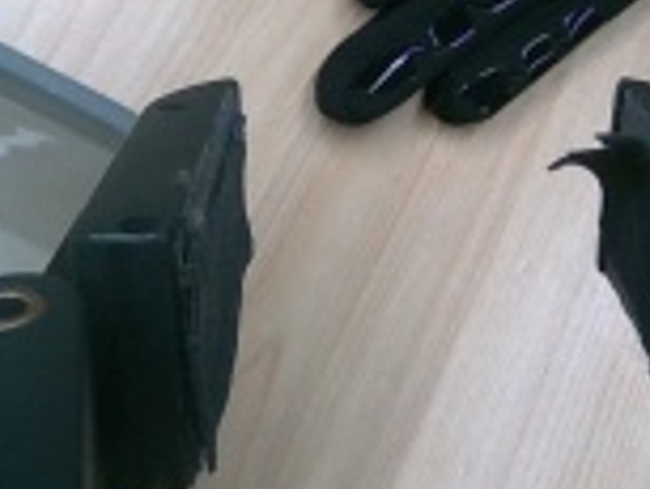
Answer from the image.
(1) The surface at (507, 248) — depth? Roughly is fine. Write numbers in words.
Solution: two hundred fifty-five millimetres
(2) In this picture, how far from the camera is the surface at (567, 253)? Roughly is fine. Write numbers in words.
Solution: two hundred fifty-seven millimetres
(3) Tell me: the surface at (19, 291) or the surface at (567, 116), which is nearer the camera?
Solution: the surface at (19, 291)
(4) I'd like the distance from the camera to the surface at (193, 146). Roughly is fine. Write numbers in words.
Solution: ninety-six millimetres
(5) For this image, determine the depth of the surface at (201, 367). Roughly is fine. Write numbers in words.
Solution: eighty-seven millimetres
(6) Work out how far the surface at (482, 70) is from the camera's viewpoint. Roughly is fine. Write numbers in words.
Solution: two hundred fifty-five millimetres
